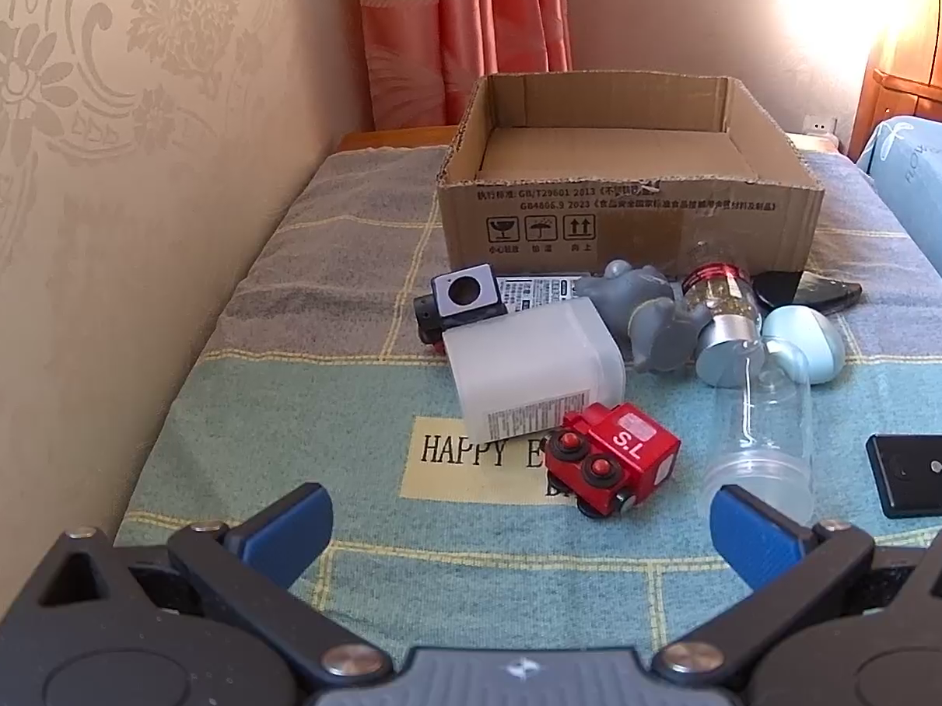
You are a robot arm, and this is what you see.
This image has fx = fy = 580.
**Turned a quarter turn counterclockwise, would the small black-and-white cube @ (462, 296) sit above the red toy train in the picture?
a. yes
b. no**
b

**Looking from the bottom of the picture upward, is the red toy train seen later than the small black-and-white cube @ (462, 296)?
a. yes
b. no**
b

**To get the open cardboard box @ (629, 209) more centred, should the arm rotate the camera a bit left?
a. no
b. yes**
a

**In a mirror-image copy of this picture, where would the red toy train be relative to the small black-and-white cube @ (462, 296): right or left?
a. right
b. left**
b

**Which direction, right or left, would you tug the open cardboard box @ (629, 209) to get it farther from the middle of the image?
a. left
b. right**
b

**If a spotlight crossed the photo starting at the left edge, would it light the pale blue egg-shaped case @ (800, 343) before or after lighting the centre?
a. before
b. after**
b

